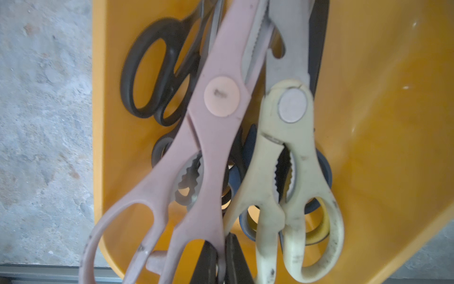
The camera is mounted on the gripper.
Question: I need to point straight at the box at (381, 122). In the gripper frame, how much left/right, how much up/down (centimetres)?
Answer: right by 10.6 cm and up by 5.3 cm

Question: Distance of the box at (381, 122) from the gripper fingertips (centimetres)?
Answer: around 12.5 cm

